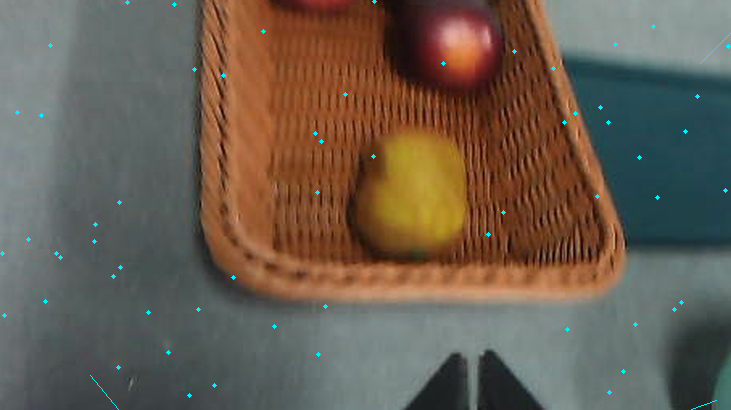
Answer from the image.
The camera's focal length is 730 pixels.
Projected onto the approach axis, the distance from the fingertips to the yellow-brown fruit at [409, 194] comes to 0.213 m.
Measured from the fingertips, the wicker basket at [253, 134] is 0.258 m away.
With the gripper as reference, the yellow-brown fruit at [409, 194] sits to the left.
